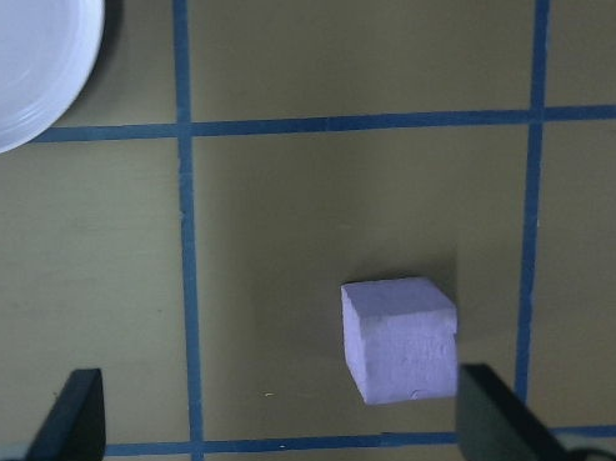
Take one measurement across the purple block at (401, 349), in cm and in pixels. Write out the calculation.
Real span ≈ 7.8 cm
Edges: (396, 280), (406, 400)
Span in the image = √((406 - 396)² + (400 - 280)²) = 120 px
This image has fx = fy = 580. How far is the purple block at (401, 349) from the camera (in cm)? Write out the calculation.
Depth = focal length × real span / span in the image = 580 × 7.8 / 120 = 37.7 cm
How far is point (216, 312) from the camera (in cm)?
41.8
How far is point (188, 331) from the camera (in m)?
0.42
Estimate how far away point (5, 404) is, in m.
0.43
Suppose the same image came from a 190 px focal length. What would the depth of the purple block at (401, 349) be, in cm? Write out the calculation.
Depth = focal length × real span / span in the image = 190 × 7.8 / 120 = 12.3 cm
